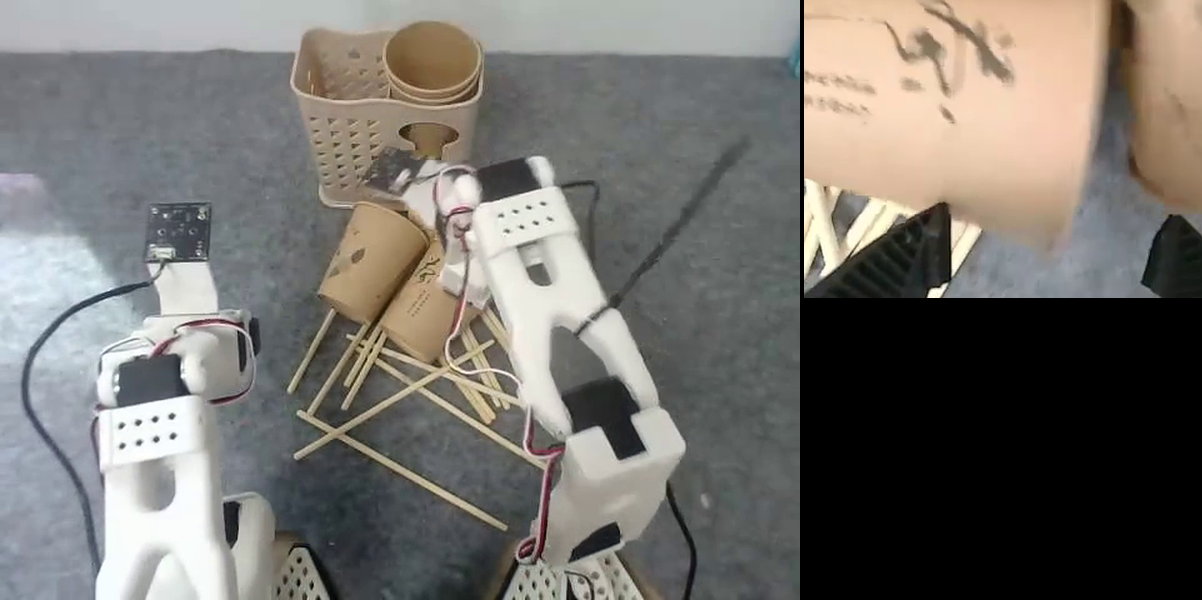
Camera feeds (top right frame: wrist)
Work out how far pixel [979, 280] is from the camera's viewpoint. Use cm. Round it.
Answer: approximately 21 cm
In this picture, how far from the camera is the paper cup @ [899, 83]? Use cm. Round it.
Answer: approximately 11 cm
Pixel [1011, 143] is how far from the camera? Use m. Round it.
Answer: approximately 0.11 m
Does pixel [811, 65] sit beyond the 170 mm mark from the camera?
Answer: no
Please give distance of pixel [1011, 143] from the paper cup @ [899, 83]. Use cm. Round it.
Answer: approximately 3 cm
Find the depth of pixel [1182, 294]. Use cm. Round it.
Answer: approximately 10 cm
